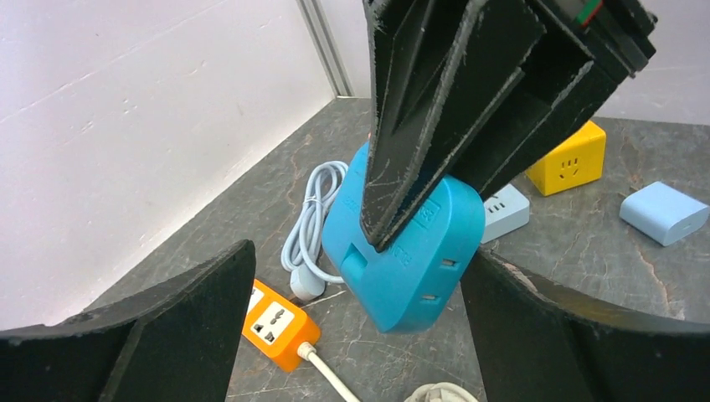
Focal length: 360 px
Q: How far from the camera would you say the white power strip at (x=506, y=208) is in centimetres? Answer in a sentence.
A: Looking through the camera, the white power strip at (x=506, y=208) is about 34.6 centimetres away.
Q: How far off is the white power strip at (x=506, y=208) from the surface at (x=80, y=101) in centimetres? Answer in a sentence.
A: The surface at (x=80, y=101) and the white power strip at (x=506, y=208) are 53.7 centimetres apart.
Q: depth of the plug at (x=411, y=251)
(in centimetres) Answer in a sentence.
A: The z-distance from the camera to the plug at (x=411, y=251) is 11.0 centimetres.
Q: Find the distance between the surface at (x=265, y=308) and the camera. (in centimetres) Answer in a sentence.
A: The camera depth at the surface at (x=265, y=308) is 35.0 centimetres.
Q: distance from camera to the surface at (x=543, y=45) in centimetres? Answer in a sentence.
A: The surface at (x=543, y=45) has a depth from the camera of 10.5 centimetres.
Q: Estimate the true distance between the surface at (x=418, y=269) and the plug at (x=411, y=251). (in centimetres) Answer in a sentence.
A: The surface at (x=418, y=269) and the plug at (x=411, y=251) sit about 0.6 centimetres from each other.
